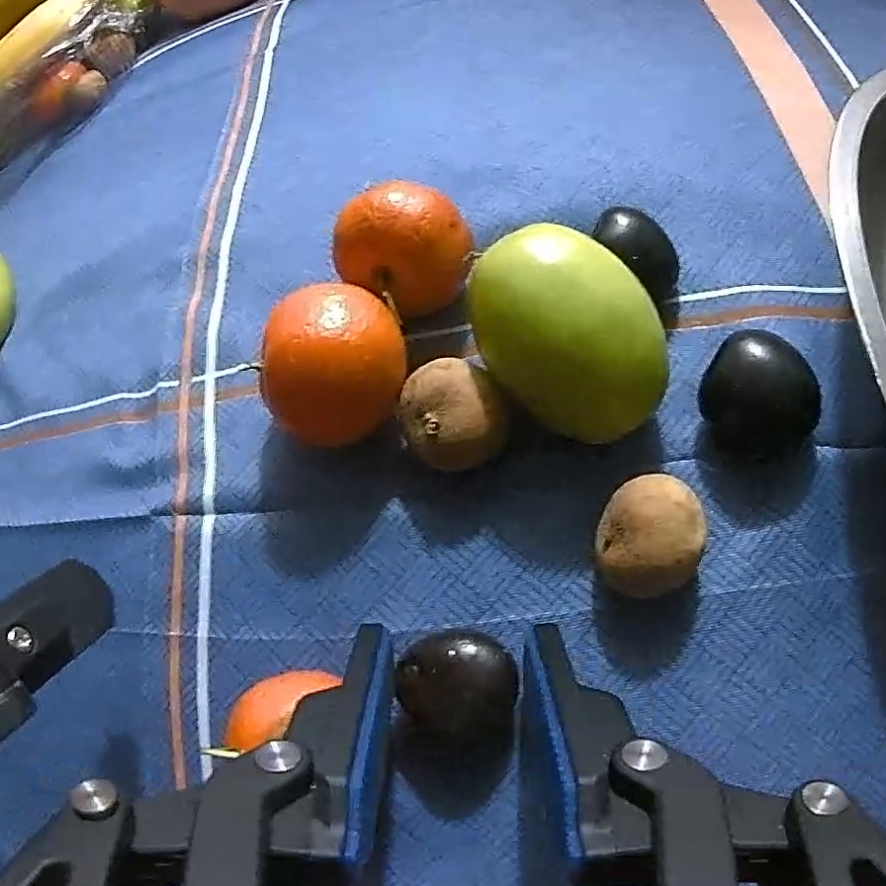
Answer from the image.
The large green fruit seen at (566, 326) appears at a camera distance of 12 centimetres.
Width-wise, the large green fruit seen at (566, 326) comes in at 5 centimetres.
